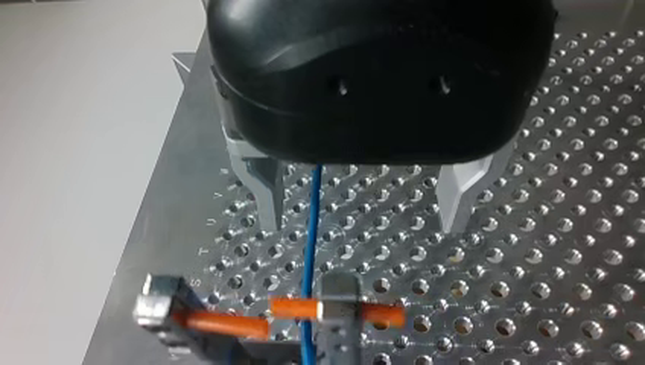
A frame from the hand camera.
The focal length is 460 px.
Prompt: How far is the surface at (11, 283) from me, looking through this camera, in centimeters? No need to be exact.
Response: Somewhere near 29 centimeters.

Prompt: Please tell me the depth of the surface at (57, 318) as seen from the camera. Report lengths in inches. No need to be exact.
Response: Estimated at 10 inches.

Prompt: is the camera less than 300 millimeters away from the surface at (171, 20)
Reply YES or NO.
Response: NO

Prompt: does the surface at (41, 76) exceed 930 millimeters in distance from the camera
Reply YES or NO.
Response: NO

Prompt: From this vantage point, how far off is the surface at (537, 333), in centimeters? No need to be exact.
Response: About 22 centimeters from the camera.

